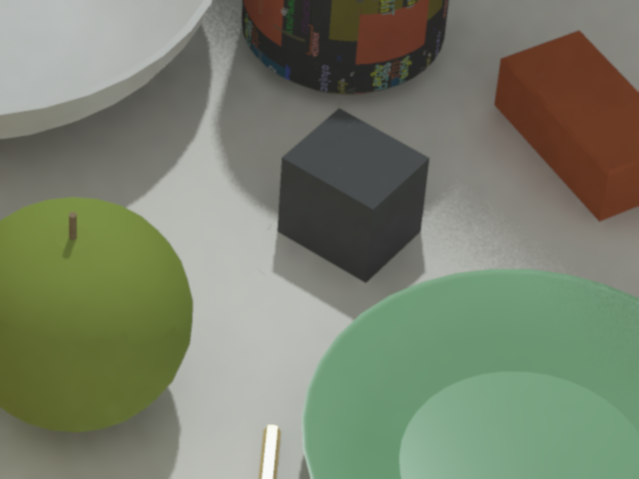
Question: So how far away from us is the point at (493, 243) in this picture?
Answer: 94.1 cm

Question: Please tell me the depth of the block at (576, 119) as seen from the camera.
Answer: 95.2 cm

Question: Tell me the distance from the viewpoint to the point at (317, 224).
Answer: 92.2 cm

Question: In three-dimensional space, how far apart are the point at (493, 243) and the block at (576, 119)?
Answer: 5.5 cm

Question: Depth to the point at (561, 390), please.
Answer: 88.9 cm

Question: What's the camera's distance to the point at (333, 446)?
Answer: 85.0 cm

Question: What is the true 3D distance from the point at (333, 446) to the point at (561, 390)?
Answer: 8.8 cm

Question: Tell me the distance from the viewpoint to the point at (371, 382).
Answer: 87.5 cm

